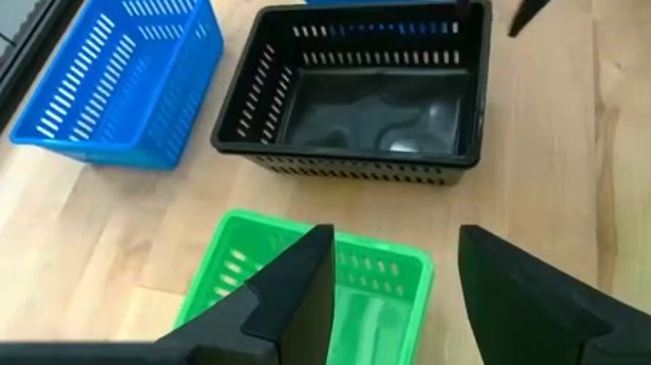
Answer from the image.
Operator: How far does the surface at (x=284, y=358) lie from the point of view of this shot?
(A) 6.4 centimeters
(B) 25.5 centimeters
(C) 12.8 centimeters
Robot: A
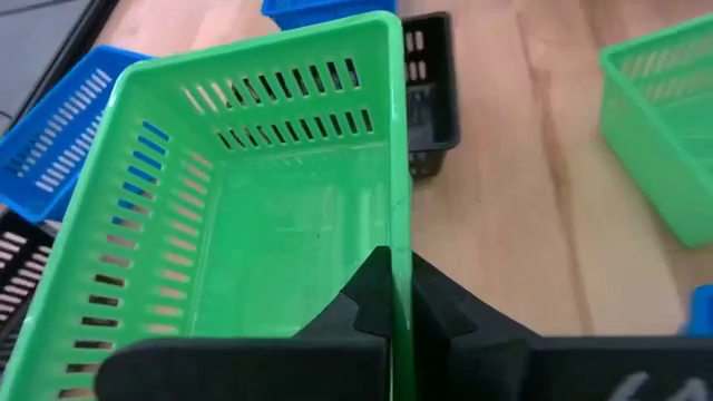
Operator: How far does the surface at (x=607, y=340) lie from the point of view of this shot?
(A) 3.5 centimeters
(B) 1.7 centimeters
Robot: A
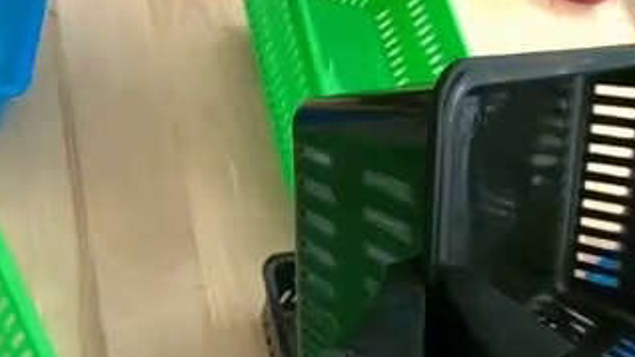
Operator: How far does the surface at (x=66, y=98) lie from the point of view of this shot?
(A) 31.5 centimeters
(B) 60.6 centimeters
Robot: A
